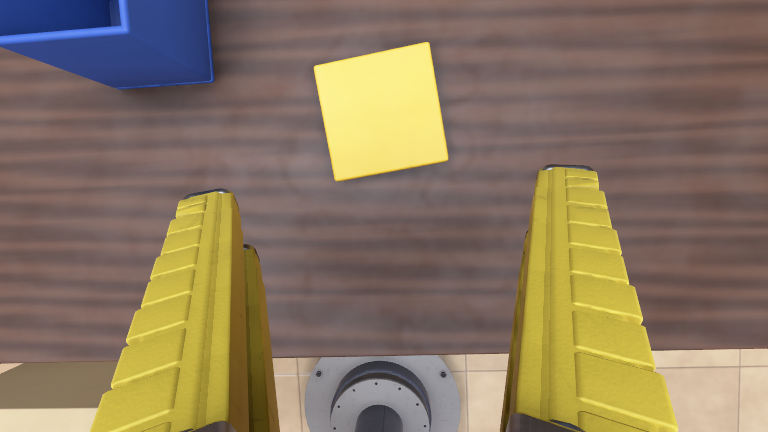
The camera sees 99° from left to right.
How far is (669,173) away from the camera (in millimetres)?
211

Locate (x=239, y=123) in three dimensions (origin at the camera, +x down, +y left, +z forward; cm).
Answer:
(-6.3, 9.9, 22.5)

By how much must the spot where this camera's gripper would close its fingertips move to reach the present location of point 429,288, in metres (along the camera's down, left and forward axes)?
(0.048, -0.031, 0.079)

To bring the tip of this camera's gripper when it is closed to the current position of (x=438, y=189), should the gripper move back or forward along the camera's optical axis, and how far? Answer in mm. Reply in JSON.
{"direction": "forward", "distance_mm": 73}

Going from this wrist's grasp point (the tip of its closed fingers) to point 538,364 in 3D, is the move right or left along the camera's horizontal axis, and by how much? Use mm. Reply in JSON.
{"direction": "right", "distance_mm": 29}

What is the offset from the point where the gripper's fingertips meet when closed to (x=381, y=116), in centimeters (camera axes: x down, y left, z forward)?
(-6.5, 0.2, 6.4)

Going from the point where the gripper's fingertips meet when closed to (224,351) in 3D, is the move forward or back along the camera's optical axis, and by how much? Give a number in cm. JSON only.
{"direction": "back", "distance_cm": 7.5}

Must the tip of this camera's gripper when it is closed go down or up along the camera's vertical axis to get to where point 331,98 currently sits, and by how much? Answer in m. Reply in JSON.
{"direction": "up", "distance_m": 0.077}

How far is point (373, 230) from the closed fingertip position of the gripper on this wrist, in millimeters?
79

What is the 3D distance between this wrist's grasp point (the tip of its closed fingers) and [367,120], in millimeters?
91

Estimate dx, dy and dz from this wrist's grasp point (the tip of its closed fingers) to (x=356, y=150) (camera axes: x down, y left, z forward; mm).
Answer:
(-44, 18, 67)

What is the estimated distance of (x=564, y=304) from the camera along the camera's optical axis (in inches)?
2.86

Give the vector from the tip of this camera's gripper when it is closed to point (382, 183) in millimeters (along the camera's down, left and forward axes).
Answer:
(-23, 2, 75)

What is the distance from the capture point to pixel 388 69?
0.685 feet

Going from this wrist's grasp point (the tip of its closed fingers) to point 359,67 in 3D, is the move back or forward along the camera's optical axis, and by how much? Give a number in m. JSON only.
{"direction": "forward", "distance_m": 0.063}

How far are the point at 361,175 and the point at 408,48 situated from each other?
8.5cm

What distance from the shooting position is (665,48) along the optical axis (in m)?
0.206

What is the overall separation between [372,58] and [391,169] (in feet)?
0.233

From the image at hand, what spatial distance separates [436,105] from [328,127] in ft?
0.232

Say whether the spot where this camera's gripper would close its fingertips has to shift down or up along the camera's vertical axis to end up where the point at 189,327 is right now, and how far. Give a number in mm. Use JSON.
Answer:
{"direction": "down", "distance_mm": 25}
